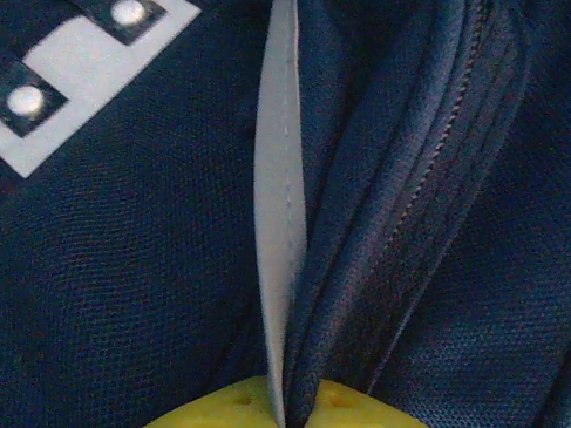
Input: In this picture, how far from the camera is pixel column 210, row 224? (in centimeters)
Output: Approximately 11 cm.
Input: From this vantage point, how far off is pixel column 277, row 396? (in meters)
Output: 0.08 m, roughly.
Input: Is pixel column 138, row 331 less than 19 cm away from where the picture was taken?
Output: yep
